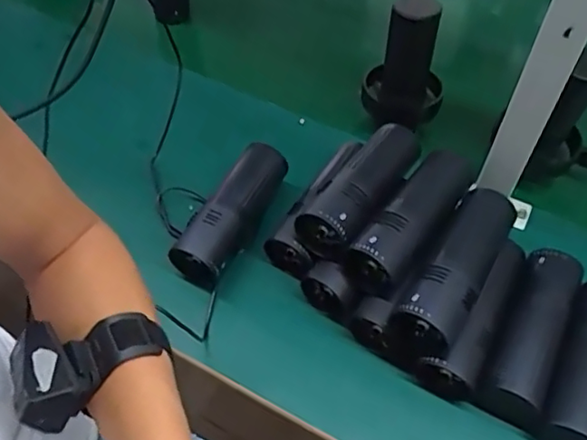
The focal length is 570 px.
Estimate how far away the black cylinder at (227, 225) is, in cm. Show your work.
Edge pixels: (279, 153), (185, 276)
Real size ≈ 16.7 cm
Size in pixels = √((279 - 185)² + (276 - 153)²) = 155 px
Distance = focal length × real size / size in pixels = 570 × 16.7 / 155 = 61.4 cm
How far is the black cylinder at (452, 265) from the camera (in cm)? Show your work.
Edge pixels: (505, 197), (410, 351)
Real size ≈ 16.5 cm
Size in pixels = √((505 - 410)² + (351 - 197)²) = 181 px
Distance = focal length × real size / size in pixels = 570 × 16.5 / 181 = 52.0 cm
